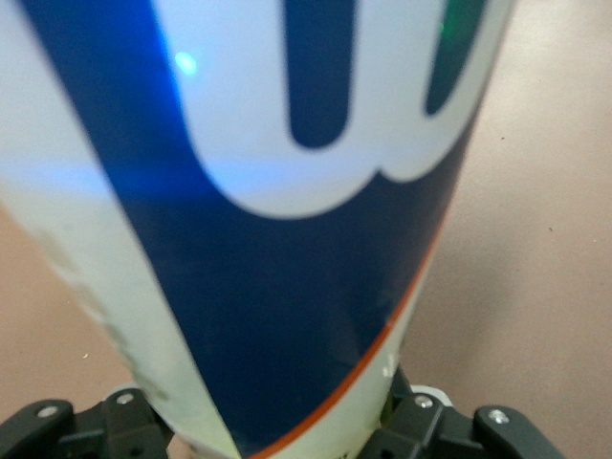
farther one between the point at (x=385, y=379) and the point at (x=71, y=357):
The point at (x=71, y=357)
farther one between the point at (x=540, y=219) and the point at (x=287, y=409):
The point at (x=540, y=219)
farther one between the point at (x=311, y=54) and the point at (x=585, y=406):
The point at (x=585, y=406)
3D distance between the point at (x=311, y=54) and the point at (x=385, y=379):
91 mm
distance from camera to the point at (x=448, y=121):
51 mm
distance between the point at (x=585, y=406) and the point at (x=287, y=409):
176 mm
